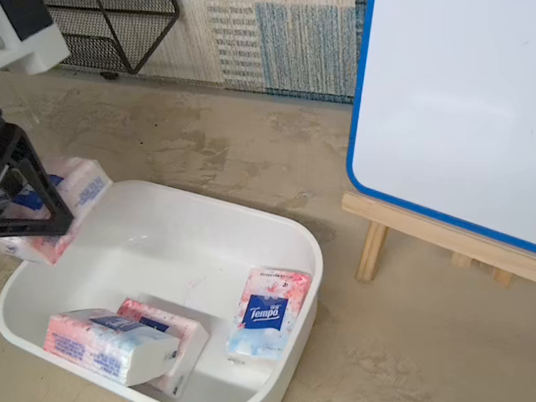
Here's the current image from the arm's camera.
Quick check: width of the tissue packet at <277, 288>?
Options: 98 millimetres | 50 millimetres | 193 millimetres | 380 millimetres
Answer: 50 millimetres
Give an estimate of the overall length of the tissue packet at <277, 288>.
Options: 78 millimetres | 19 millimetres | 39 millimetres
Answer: 78 millimetres
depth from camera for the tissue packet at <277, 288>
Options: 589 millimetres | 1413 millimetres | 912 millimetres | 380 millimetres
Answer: 380 millimetres
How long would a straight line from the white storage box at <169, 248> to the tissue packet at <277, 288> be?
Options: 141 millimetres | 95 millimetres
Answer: 141 millimetres
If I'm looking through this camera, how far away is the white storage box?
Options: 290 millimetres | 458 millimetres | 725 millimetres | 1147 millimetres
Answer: 458 millimetres
